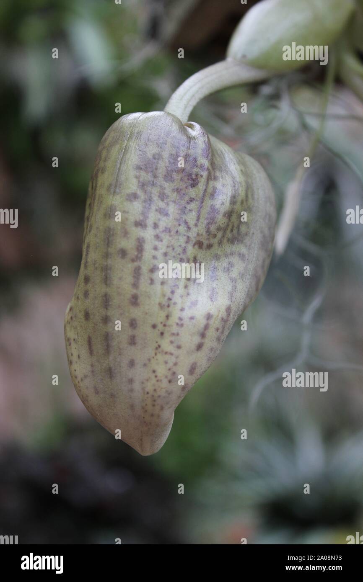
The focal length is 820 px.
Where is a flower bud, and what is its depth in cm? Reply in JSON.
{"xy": [132, 279], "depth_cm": 14.0}
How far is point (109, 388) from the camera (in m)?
0.14
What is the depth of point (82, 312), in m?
0.15
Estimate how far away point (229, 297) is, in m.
0.15
